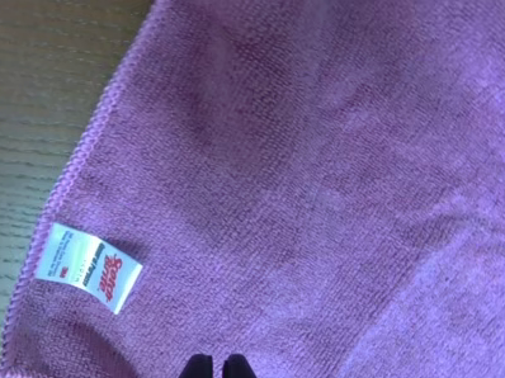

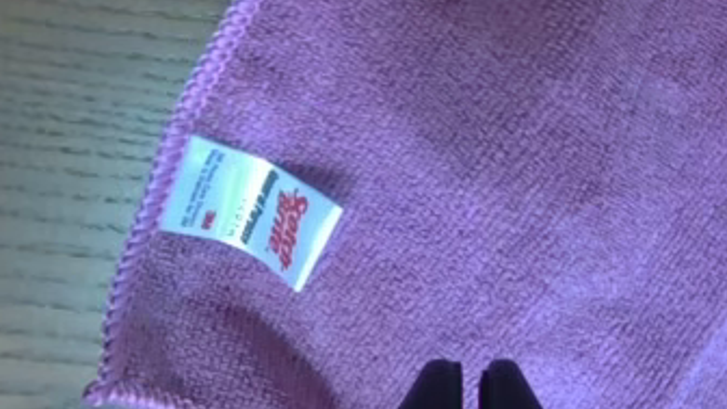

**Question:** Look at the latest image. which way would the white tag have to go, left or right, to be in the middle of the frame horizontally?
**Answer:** right

